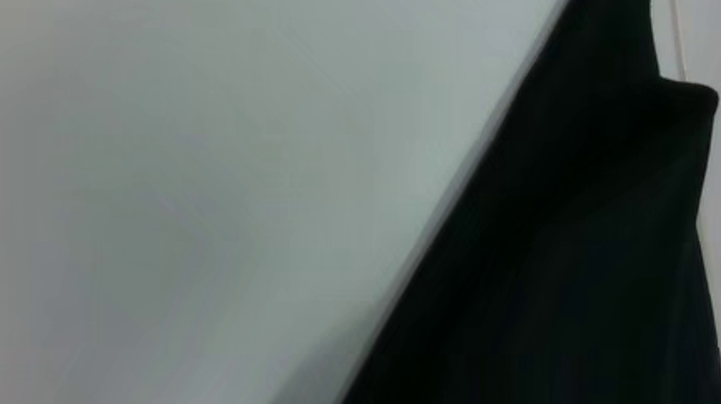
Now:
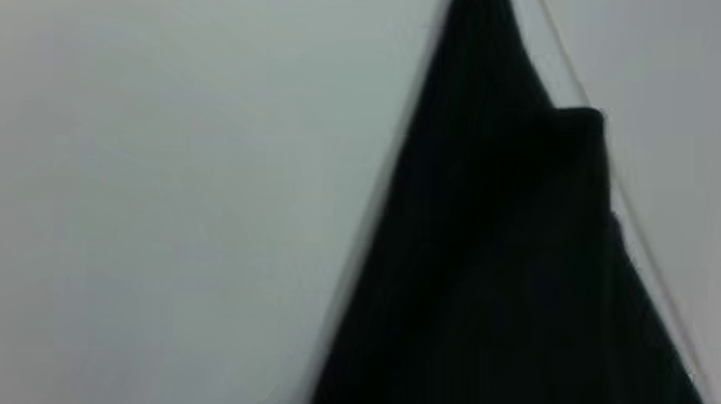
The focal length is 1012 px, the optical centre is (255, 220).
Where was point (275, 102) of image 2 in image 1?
[429, 1]
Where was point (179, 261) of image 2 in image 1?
[321, 128]
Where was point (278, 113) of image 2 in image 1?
[429, 14]
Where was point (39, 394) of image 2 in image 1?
[187, 214]
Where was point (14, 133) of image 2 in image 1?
out of view
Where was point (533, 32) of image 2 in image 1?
[656, 6]
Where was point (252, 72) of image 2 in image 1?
out of view
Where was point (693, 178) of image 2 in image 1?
out of view
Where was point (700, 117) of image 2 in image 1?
out of view
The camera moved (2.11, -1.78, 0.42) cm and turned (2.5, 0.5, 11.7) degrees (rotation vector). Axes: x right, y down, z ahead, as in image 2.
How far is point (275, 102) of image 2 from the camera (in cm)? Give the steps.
In image 1: (429, 1)
Lens distortion: small
Corrected for the turn = (429, 1) rotated by (-2.5, -0.5, -11.7) degrees = (375, 17)
Parallax in x = 375 - 275 = 100 px
Pixels from centre = 375 - 255 = 120 px
Depth = (focal length * move right - pixels from centre * move ahead) / parallax = (1012 * 2.11 - 120 * 0.42) / 100 = (2135.32 - 50.4) / 100 = 2084.92 / 100 = 20.8 cm
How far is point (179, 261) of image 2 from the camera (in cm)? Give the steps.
In image 1: (321, 128)
Lens distortion: small
Corrected for the turn = (321, 128) rotated by (-2.5, -0.5, -11.7) degrees = (297, 162)
Parallax in x = 297 - 179 = 118 px
Pixels from centre = 297 - 255 = 42 px
Depth = (focal length * move right - pixels from centre * move ahead) / parallax = (1012 * 2.11 - 42 * 0.42) / 118 = (2135.32 - 17.64) / 118 = 2117.68 / 118 = 17.9 cm
